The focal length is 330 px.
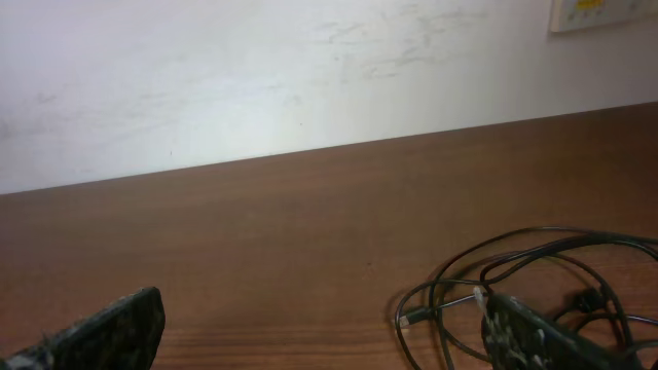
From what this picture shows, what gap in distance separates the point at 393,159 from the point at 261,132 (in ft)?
0.82

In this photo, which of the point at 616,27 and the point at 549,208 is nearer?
the point at 549,208

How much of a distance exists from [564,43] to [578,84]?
0.256 feet

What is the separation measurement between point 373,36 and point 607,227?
406mm

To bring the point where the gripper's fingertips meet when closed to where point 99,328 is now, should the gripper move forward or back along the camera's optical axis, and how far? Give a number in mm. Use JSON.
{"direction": "back", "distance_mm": 26}

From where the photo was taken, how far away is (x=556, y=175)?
429 millimetres

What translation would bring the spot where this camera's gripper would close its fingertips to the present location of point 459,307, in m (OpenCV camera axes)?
(0.113, 0.070, 0.187)

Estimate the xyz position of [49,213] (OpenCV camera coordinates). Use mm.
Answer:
(-490, 52, 586)

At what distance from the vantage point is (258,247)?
15.75 inches

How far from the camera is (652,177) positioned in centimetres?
39.2

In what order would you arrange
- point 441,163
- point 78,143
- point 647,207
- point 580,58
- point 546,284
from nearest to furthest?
point 546,284 → point 647,207 → point 441,163 → point 580,58 → point 78,143

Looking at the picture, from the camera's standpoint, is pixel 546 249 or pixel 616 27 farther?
pixel 616 27

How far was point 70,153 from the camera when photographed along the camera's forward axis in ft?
2.16

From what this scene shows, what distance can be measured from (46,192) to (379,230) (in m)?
0.69

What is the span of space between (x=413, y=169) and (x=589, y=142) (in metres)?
0.26

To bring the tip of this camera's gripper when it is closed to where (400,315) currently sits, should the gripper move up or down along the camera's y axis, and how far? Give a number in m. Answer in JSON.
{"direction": "down", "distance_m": 0.078}

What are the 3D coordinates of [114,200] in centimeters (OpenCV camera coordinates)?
(-37.3, 3.0, 58.4)

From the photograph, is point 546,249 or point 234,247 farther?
point 234,247

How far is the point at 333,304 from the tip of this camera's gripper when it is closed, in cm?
22.5

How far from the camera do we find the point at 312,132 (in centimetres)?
62.1

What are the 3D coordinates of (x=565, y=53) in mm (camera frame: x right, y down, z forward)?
(390, -211, 536)

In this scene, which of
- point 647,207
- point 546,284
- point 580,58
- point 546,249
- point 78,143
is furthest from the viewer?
point 78,143

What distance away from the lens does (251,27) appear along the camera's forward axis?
53.8 centimetres

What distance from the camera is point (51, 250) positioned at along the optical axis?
47.3cm

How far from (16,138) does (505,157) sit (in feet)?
2.89

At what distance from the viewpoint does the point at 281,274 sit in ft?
1.16

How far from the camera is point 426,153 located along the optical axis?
0.54m
